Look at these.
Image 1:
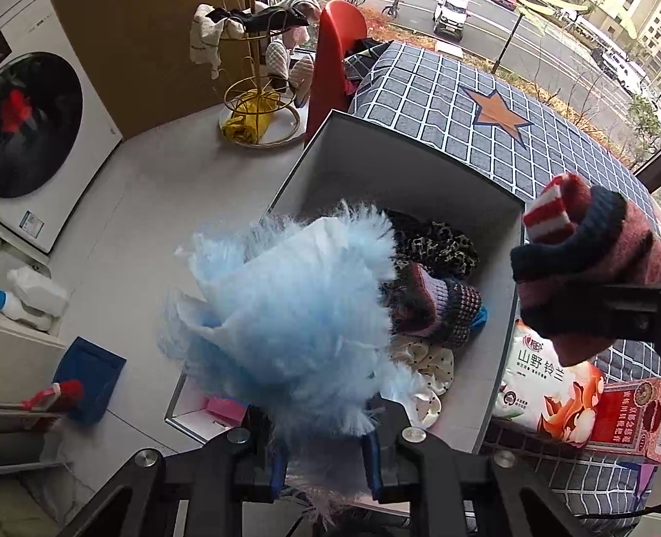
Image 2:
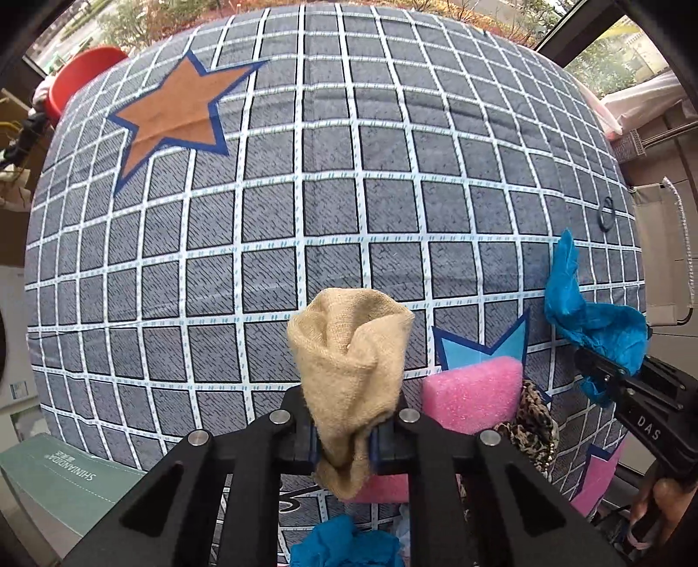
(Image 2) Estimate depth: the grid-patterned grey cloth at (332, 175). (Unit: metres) 0.174m
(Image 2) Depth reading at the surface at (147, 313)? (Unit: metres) 0.152m
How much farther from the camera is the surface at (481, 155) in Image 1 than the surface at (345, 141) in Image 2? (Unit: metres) 0.214m
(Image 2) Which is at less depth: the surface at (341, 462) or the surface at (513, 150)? the surface at (341, 462)
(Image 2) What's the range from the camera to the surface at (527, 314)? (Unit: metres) 0.183m
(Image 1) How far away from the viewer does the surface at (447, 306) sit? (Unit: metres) 0.211m
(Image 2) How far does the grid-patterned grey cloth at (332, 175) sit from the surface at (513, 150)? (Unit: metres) 0.189m
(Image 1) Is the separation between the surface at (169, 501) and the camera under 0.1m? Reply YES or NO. YES
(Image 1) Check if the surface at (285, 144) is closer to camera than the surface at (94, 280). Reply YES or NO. NO
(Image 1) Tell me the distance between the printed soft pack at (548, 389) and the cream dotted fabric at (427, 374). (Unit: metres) 0.120m
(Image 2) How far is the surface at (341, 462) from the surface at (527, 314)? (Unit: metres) 0.191m
